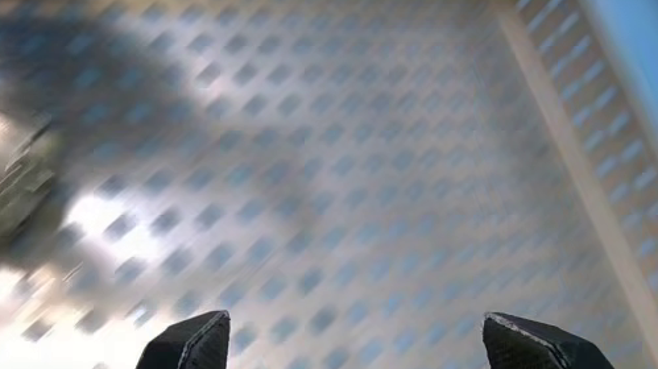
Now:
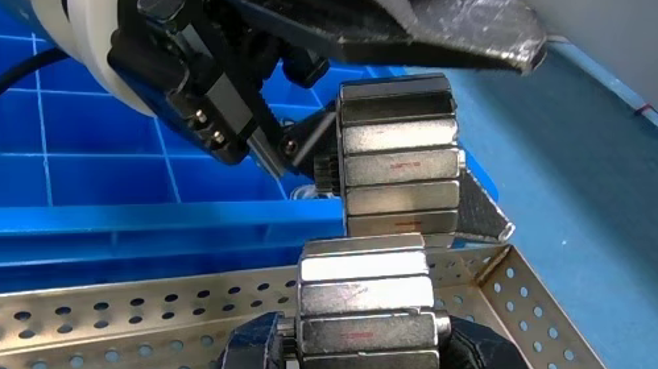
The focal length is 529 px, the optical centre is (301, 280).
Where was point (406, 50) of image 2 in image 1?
moved
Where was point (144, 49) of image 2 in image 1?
out of view
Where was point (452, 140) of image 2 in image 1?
out of view
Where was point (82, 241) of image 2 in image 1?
out of view
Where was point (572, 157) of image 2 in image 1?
out of view
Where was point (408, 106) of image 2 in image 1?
out of view
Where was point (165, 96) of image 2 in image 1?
out of view
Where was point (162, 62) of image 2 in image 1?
out of view
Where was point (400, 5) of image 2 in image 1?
out of view
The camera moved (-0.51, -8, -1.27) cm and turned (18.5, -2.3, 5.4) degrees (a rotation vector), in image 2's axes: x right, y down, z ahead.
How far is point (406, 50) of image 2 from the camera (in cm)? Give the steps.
Match in image 1: it moved, so can't triangulate
Depth ~ 8.7 cm
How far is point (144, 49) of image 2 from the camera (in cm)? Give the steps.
Match in image 1: out of view, so can't triangulate
Depth ~ 13.3 cm
